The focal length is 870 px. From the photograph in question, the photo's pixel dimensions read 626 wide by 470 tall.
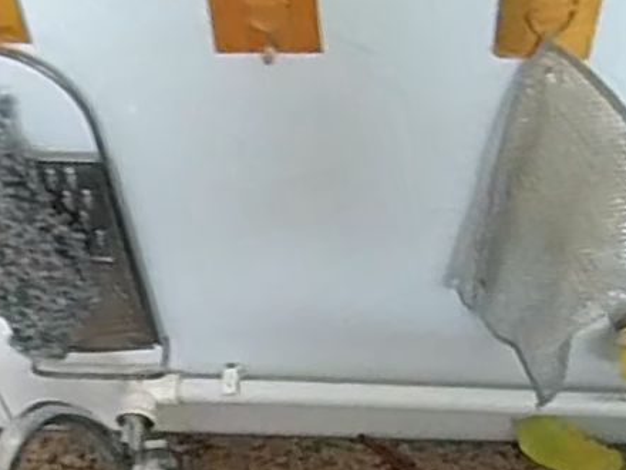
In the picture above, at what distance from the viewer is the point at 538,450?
718 millimetres

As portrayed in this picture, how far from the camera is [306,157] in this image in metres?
0.678

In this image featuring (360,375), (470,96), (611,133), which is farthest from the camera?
(360,375)

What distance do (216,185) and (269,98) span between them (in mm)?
78

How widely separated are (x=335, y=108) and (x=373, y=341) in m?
0.188

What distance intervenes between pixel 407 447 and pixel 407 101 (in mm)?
302

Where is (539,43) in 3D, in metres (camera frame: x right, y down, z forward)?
(0.128, -0.108, 0.489)

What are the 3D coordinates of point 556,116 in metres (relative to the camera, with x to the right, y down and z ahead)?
(0.140, -0.068, 0.493)

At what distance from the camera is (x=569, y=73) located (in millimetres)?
483

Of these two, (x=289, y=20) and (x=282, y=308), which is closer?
(x=289, y=20)

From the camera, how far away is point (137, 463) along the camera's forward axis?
2.147ft

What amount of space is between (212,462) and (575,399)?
1.028 ft

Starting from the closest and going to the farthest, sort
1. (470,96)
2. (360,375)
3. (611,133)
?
(611,133) < (470,96) < (360,375)

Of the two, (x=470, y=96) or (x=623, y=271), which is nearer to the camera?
(x=623, y=271)

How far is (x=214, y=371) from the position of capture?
70.8 cm

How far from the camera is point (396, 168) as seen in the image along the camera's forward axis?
672 mm

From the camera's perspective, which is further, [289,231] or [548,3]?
[289,231]

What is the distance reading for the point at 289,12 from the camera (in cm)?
49.6

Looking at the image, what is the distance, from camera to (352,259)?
69.8 centimetres

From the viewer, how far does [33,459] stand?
29.86 inches

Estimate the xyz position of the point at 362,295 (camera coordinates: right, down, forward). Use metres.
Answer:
(0.040, 0.049, 0.703)

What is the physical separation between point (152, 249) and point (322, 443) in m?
0.226

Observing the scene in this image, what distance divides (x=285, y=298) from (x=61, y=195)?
205 mm
